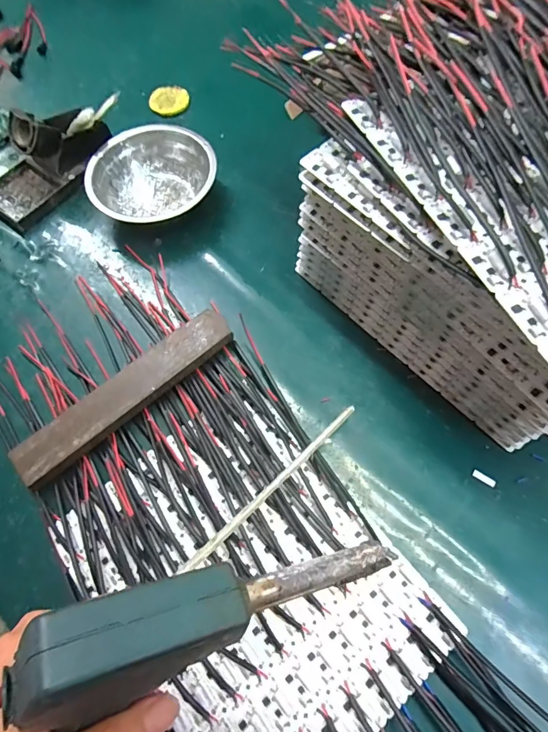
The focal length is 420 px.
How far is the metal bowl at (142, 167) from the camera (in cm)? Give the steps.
Edge pixels: (84, 173), (216, 173)
True span ≈ 13.9 cm
Span in pixels = 216 − 84 = 132 px
Depth = focal length × true span / span in pixels = 420 × 13.9 / 132 = 44.2 cm
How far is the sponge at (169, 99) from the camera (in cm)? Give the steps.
Edge pixels: (148, 101), (190, 101)
True span ≈ 5.1 cm
Span in pixels = 190 − 148 = 42 px
Depth = focal length × true span / span in pixels = 420 × 5.1 / 42 = 51.0 cm
